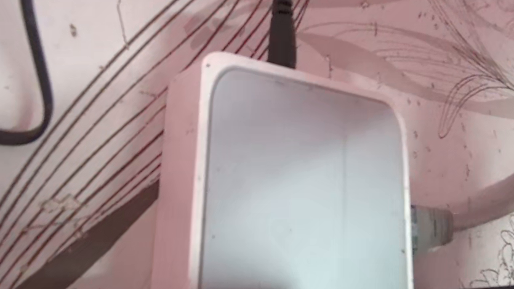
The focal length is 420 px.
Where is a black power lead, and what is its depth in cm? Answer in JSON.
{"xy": [283, 15], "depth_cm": 13.0}
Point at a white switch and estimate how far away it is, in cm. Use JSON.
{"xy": [298, 224], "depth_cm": 10.0}
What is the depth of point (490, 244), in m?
0.173
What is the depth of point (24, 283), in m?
0.090
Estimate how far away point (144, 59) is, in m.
0.112
